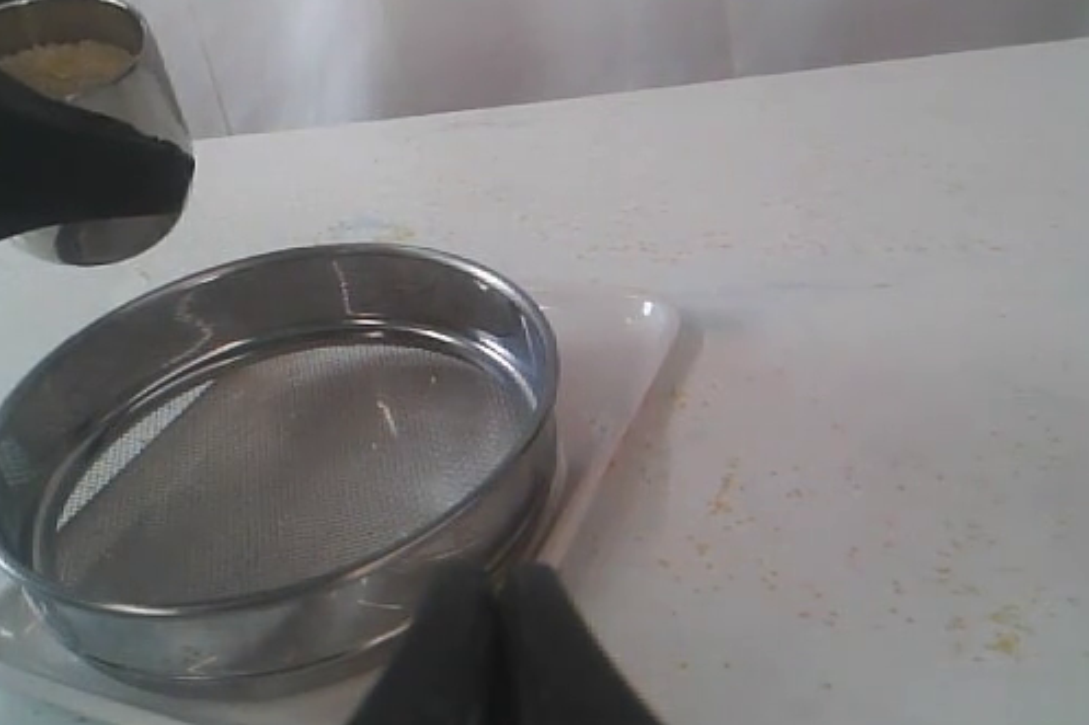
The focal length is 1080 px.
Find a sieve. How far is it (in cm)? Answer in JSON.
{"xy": [228, 487], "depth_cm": 42.4}
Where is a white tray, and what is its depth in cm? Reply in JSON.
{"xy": [614, 334], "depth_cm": 46.8}
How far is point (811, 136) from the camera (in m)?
0.596
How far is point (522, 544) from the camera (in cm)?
36.2
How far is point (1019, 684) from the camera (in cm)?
29.4
